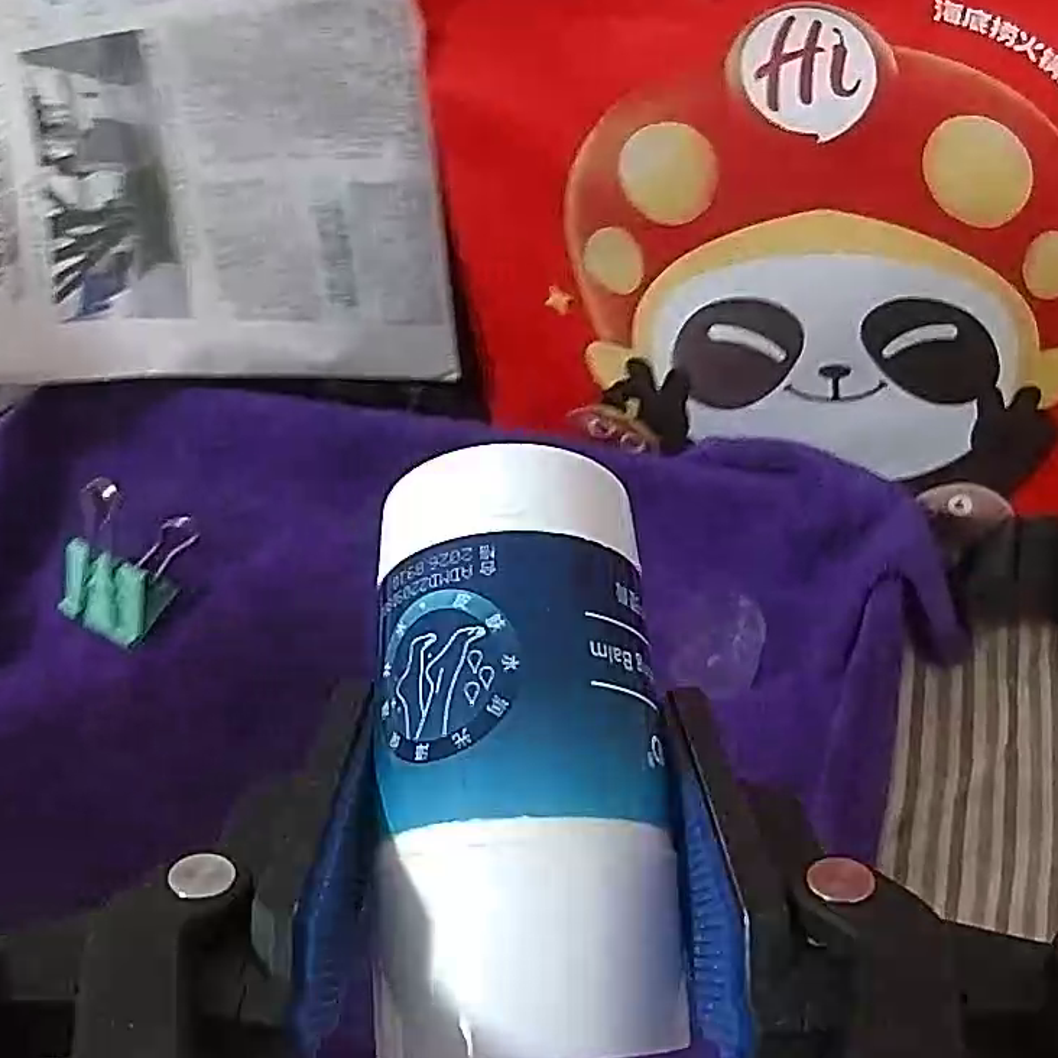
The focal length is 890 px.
The blue printed label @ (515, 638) or the cartoon panda: which is wider in real life? -> the cartoon panda
The blue printed label is the target. Does the cartoon panda need to go farther from the camera or closer to it to reach it? Answer with one word. -> closer
The blue printed label is the destination. Which way should the cartoon panda be pushed: left or right? -> left
